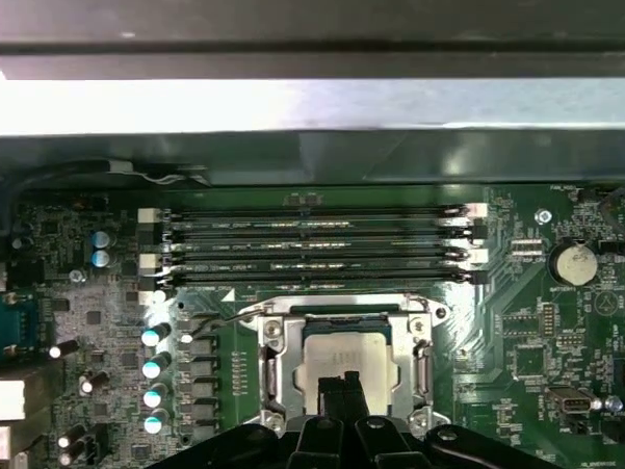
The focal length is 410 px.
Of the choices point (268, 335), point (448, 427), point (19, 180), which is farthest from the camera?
point (268, 335)

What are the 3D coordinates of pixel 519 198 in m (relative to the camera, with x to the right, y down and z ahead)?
(0.102, -0.018, 0.202)

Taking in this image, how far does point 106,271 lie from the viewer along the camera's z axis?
0.656 feet

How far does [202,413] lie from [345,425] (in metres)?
0.105

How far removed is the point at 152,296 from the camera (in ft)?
0.631

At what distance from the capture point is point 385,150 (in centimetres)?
12.4

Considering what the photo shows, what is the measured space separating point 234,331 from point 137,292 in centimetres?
5.0

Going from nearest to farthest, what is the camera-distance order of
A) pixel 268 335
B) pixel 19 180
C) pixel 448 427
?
1. pixel 448 427
2. pixel 19 180
3. pixel 268 335

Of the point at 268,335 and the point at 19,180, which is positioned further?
the point at 268,335

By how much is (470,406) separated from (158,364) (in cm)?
15.3

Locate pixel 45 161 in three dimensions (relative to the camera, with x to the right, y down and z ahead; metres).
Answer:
(-0.087, -0.024, 0.134)

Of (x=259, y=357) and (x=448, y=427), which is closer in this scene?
(x=448, y=427)

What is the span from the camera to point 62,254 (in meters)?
0.200

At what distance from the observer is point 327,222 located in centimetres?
19.9

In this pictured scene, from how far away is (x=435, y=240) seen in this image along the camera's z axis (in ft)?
0.652

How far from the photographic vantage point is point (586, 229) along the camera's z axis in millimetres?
203

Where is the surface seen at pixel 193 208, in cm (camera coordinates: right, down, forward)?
(-5.7, -1.2, 19.9)

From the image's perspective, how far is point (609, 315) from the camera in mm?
204

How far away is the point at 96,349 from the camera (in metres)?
0.200

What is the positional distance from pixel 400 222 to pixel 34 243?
17.8cm

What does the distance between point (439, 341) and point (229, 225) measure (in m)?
0.117

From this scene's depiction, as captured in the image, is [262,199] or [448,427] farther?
[262,199]

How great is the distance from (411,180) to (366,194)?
2.2 centimetres
